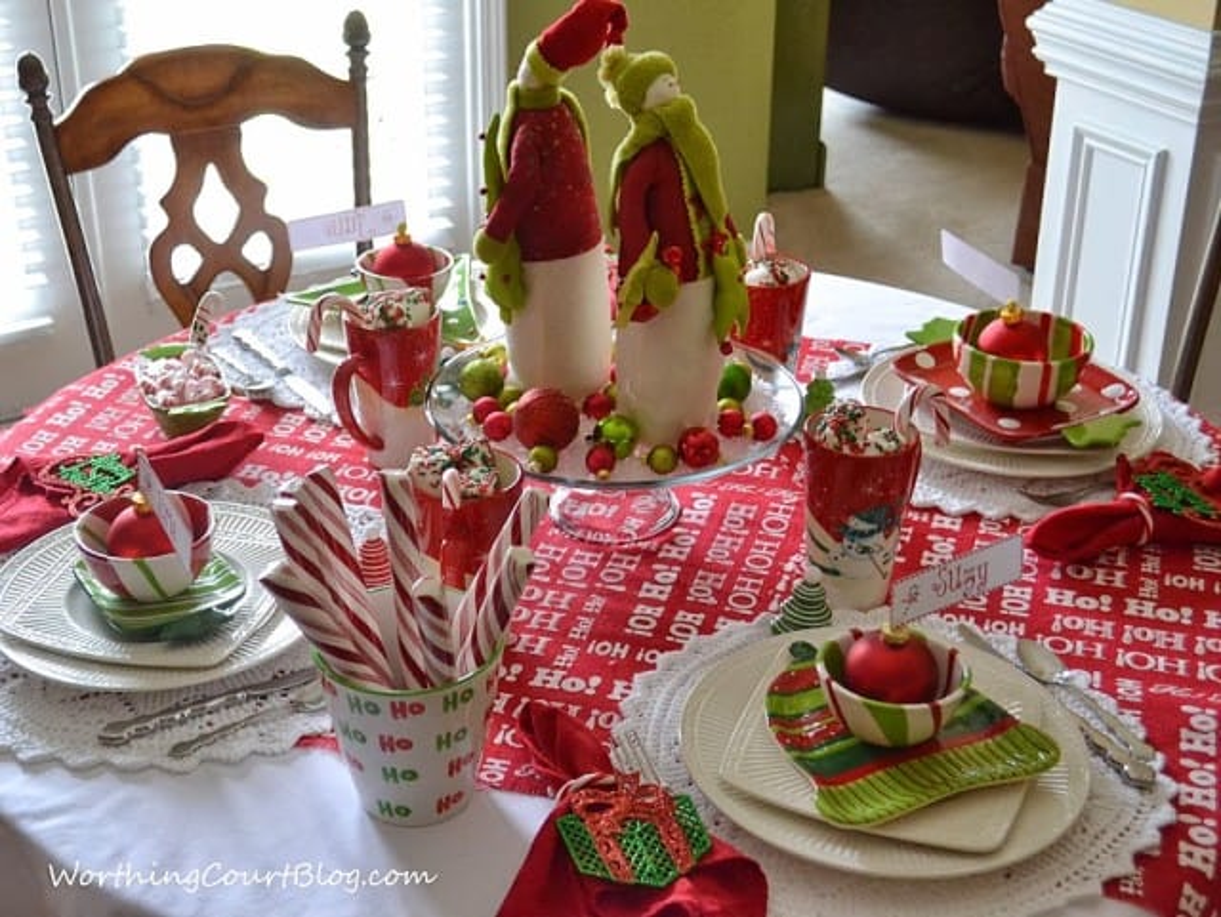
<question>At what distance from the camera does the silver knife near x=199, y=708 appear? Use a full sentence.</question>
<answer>From the viewpoint of this photo, the silver knife near x=199, y=708 is 1.84 m away.</answer>
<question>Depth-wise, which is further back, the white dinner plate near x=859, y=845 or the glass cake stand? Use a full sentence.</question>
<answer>In this photo, of the white dinner plate near x=859, y=845 and the glass cake stand, the more distant one is the glass cake stand.</answer>
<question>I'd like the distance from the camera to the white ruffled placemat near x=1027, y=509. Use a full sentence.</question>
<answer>The depth at the white ruffled placemat near x=1027, y=509 is 2.11 m.</answer>
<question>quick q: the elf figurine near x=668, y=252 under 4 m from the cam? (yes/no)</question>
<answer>yes</answer>
